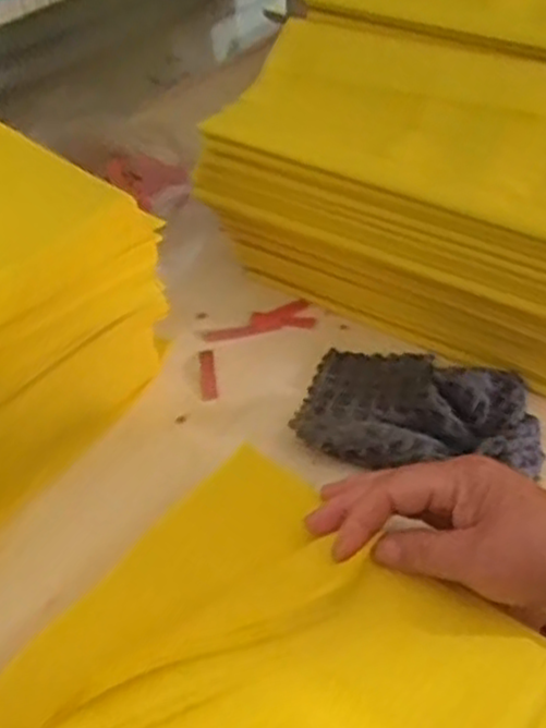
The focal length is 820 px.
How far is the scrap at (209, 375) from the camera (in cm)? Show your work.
Endpoints: (205, 350), (210, 400)
Actual span ≈ 3.4 cm
Apparent span = √((210 − 205)² + (400 − 350)²) = 50 px
Distance from the camera = focal length × actual span / apparent span = 820 × 3.4 / 50 = 55.8 cm
